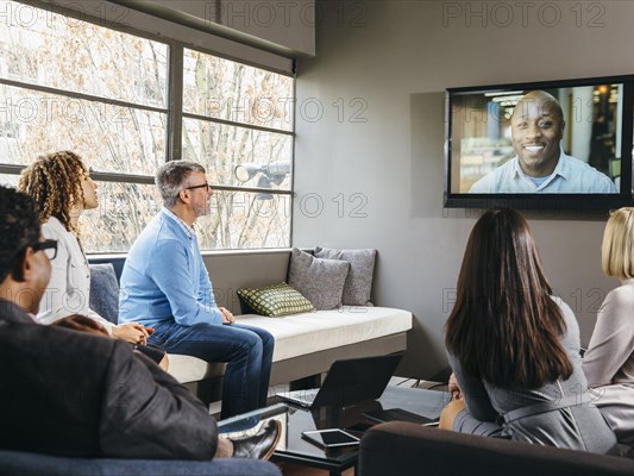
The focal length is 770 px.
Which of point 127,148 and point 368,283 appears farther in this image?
point 368,283

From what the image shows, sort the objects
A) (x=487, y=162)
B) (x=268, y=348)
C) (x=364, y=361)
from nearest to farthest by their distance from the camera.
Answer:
(x=364, y=361)
(x=268, y=348)
(x=487, y=162)

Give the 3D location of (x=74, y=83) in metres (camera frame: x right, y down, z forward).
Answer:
(-1.27, -0.81, 4.06)

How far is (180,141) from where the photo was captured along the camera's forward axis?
185 inches

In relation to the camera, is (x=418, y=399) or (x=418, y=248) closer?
(x=418, y=399)

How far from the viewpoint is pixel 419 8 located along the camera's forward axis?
17.0ft

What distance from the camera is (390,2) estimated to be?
17.3ft

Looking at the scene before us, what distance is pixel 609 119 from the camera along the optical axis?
4.43m

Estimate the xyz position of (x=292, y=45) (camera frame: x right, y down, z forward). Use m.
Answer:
(-0.17, -1.33, 5.37)

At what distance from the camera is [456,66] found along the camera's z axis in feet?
16.6

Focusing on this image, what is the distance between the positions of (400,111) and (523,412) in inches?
140

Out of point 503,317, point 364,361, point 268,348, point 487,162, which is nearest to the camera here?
point 503,317

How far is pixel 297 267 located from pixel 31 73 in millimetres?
2143

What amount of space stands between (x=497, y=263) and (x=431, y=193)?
128 inches

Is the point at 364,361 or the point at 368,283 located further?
the point at 368,283

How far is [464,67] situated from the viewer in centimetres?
501

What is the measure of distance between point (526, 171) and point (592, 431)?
290 cm

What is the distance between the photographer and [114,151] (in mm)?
4311

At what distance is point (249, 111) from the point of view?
5319 mm

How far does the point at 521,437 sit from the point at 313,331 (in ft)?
7.88

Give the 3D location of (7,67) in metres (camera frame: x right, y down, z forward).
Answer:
(-1.48, -0.82, 3.72)

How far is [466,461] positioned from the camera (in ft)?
5.15

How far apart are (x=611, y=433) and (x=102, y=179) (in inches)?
120
